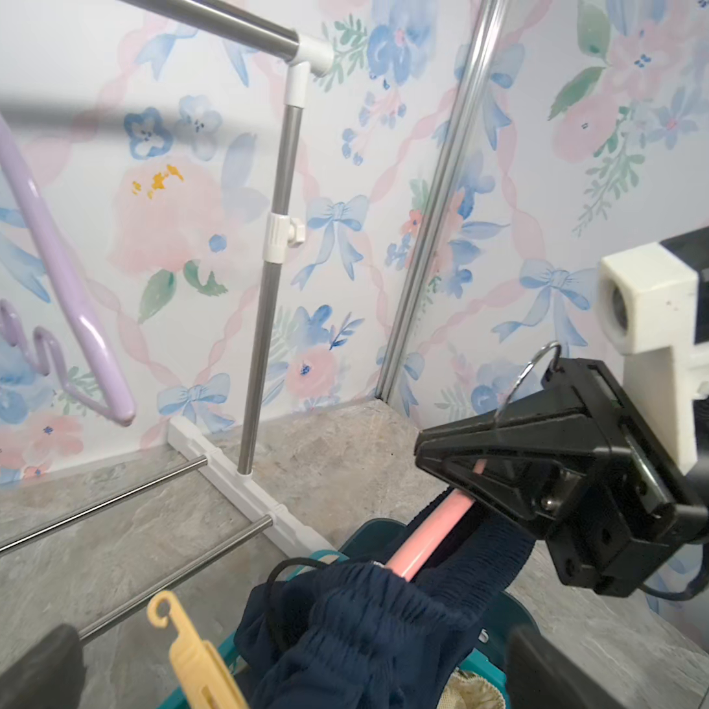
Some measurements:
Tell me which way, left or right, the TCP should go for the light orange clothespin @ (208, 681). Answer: left
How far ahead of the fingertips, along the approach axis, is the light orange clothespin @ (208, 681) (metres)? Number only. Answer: 0.038
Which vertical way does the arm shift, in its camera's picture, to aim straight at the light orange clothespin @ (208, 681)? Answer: down
